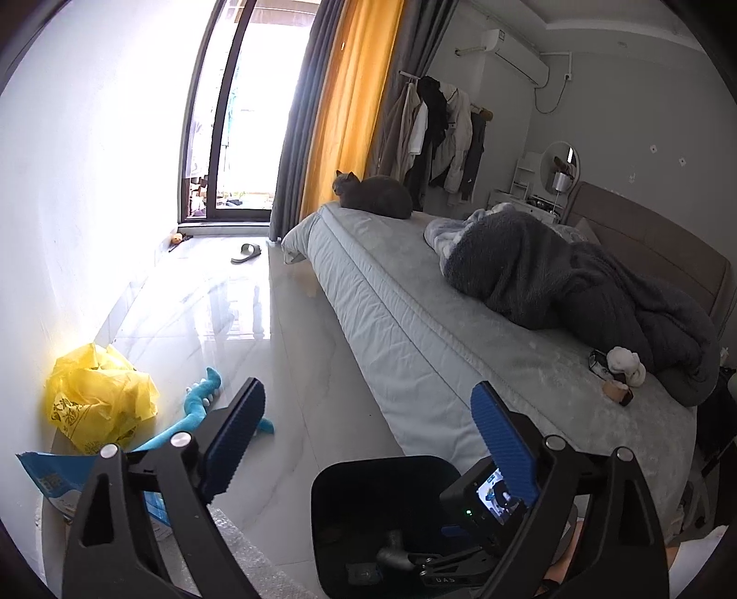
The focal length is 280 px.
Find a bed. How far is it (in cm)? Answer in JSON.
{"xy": [415, 323], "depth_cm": 50.2}
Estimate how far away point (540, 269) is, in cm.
42.9
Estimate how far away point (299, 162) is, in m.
1.628
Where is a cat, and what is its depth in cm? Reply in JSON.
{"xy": [373, 196], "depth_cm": 106.2}
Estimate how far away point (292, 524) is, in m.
0.451
